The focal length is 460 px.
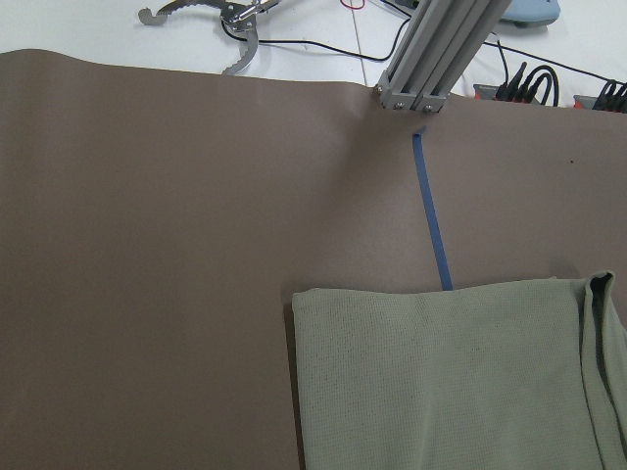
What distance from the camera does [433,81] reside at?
17.26 inches

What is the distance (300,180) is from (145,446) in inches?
9.45

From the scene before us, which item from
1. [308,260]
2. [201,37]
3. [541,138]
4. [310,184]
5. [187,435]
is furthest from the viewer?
[201,37]

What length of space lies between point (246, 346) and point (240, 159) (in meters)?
0.166

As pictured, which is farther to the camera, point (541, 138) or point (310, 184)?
point (541, 138)

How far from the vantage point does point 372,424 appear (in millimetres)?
329

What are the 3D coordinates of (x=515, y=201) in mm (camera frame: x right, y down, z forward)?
(202, -37, 457)

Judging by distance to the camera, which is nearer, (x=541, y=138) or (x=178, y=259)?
(x=178, y=259)

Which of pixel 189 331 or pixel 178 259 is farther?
pixel 178 259

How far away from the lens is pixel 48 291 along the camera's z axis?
1.062ft

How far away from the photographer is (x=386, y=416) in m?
0.334

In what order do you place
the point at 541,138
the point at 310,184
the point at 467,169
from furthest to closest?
1. the point at 541,138
2. the point at 467,169
3. the point at 310,184

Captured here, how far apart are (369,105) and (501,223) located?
0.176m

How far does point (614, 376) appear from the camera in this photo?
393 mm

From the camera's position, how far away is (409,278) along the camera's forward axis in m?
0.393

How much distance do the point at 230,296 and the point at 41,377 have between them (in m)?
0.135

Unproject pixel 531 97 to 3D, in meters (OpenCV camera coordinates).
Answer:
(0.298, -0.192, 0.623)

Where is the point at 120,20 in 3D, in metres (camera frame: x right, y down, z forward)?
(-0.246, -0.276, 0.576)

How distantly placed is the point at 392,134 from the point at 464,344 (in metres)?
0.213

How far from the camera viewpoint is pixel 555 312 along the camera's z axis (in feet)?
1.337

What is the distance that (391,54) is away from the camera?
26.16 inches

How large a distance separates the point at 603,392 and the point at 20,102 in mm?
551

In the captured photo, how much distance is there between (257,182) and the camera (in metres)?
0.399
